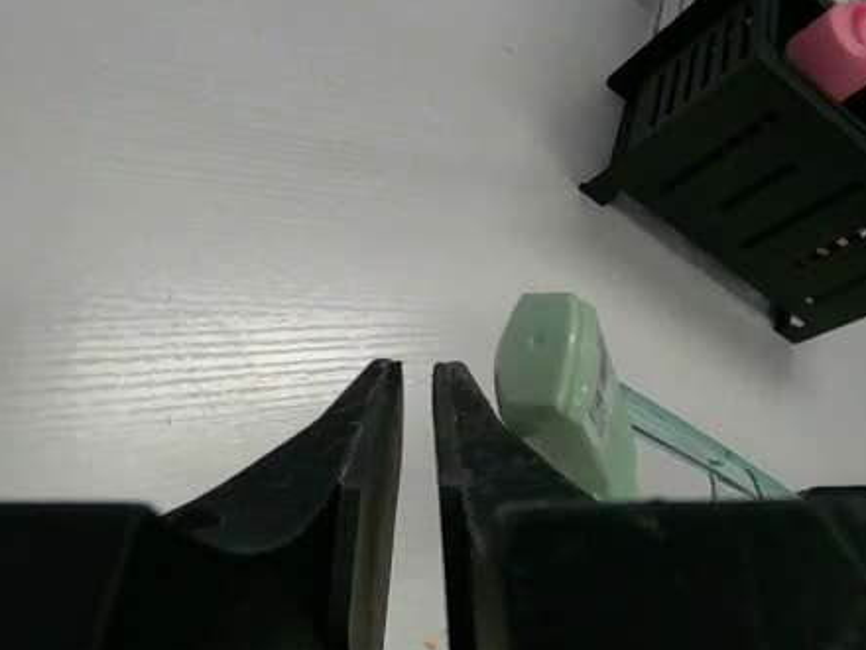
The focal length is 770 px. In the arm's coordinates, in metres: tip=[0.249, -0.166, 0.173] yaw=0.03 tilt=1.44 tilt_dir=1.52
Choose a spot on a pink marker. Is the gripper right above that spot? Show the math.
Pink marker: at (843, 52)
Spot straight below the gripper: (194, 535)
Error right in the image ≈ 0.236 m
Error up in the image ≈ 0.225 m
Image right, in the arm's axes = (cos(yaw), sin(yaw)) = (cos(0.03), sin(0.03)) = (1.000, 0.030)
Image up, in the arm's axes = (-sin(yaw), cos(yaw)) = (-0.030, 1.000)
Move = error right * image right + error up * image up = 0.236 * (1.000, 0.030) + 0.225 * (-0.030, 1.000) = (0.229, 0.232) m
Goal = tip + move = (0.249, -0.166) + (0.229, 0.232) = (0.478, 0.066) m
Distance to move = sqrt(0.229^2 + 0.232^2) = 0.326 m
Lined up (within 0.02 m)? 0.326 >= 0.02, so no
